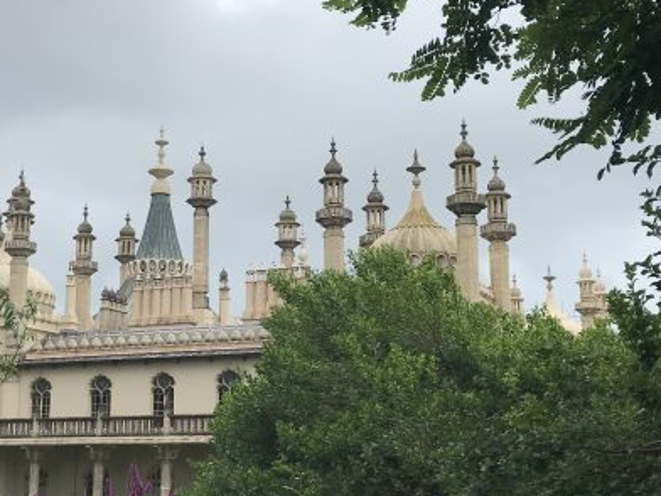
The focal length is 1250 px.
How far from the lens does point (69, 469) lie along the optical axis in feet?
131

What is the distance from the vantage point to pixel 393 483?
17592mm

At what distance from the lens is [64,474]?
39.9 metres

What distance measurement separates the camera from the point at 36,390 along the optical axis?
40.8 m

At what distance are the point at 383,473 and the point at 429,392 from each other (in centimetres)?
180

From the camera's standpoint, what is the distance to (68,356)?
40149 millimetres

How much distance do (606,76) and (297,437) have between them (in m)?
13.7

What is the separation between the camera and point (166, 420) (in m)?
36.7

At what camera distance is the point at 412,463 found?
17410 mm

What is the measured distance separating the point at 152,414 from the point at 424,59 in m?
30.9

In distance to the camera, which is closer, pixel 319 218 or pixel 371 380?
pixel 371 380

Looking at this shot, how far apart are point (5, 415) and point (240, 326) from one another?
8651 mm

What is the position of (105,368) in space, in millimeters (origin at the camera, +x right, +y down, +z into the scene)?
(-7244, 3887, 39842)

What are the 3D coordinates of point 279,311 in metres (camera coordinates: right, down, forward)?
(-0.99, 1.22, 24.02)

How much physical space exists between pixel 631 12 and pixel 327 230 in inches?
1326

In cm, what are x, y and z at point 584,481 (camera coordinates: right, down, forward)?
(175, 161, 880)

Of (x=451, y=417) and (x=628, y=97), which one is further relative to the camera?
(x=451, y=417)

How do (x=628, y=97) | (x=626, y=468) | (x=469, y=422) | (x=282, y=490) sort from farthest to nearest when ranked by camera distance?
(x=282, y=490) > (x=469, y=422) > (x=626, y=468) > (x=628, y=97)

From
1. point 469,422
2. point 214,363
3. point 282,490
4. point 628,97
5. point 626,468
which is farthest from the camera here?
point 214,363

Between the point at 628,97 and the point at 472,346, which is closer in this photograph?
the point at 628,97

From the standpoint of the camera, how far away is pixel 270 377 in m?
22.3

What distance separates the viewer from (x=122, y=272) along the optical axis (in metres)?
61.5

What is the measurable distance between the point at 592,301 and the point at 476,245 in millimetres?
29694
